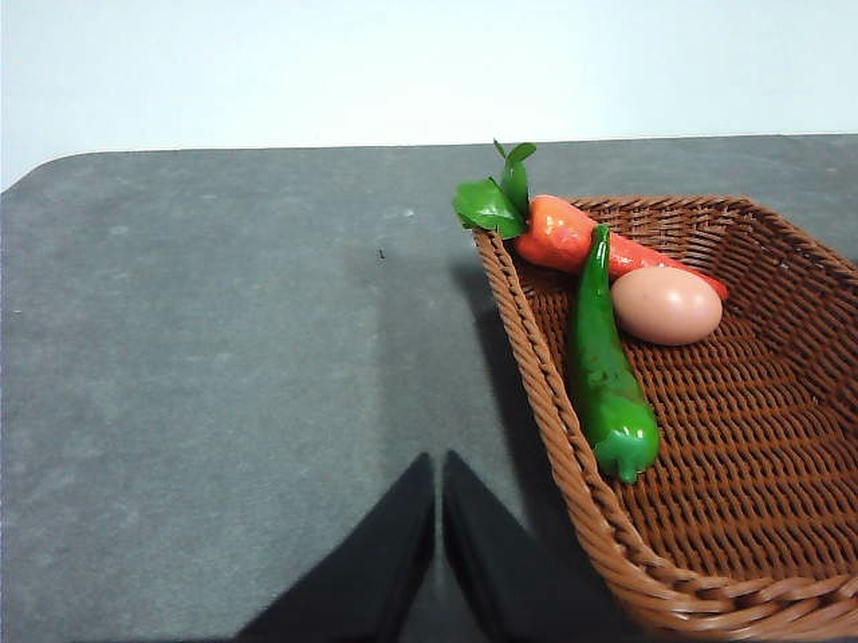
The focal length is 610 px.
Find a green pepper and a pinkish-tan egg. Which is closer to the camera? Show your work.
Green pepper: at (611, 407), depth ≈ 26.1 cm
Pinkish-tan egg: at (665, 304), depth ≈ 33.2 cm
Depths: 26.1 < 33.2
Closer to the camera: green pepper
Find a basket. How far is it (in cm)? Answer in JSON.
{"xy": [728, 543], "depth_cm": 24.5}
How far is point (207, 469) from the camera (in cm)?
28.3
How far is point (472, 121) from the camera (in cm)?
72.6
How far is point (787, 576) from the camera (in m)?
0.23
